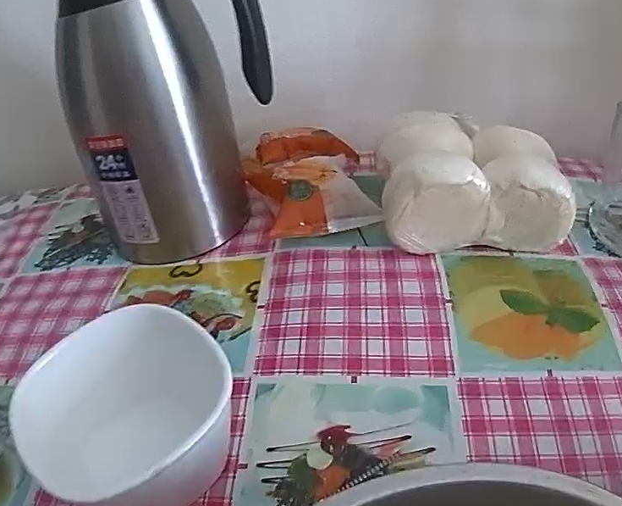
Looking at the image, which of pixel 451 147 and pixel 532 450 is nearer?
pixel 532 450

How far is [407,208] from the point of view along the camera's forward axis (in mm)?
363

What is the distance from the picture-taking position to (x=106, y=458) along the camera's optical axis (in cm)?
26.4

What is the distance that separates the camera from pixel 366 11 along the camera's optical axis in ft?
1.600

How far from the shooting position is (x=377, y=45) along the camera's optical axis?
0.509 metres

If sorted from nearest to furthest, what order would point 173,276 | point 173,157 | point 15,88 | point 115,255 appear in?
point 173,157, point 173,276, point 115,255, point 15,88

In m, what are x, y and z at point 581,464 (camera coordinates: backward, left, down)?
(-0.241, -0.152, 0.105)

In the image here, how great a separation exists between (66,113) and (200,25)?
11.8 centimetres

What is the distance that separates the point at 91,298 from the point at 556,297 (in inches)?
13.74

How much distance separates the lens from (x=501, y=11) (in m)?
0.475

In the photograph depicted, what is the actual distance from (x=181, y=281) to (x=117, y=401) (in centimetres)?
12.5

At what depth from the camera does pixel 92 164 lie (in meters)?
0.370

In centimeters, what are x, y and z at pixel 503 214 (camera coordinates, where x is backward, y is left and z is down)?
(-36.4, -14.0, -3.4)

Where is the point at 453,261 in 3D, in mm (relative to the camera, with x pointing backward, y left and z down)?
(-379, -105, 3)

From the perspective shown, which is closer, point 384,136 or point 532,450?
point 532,450

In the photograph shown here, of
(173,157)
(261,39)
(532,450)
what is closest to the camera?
(532,450)

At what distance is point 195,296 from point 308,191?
116 mm

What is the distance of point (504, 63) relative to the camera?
0.508 meters

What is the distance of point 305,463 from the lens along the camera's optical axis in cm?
25.8

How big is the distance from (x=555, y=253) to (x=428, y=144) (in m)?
0.132

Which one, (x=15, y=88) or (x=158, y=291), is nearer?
(x=158, y=291)

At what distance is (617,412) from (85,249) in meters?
0.446

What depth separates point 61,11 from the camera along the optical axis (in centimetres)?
31.9
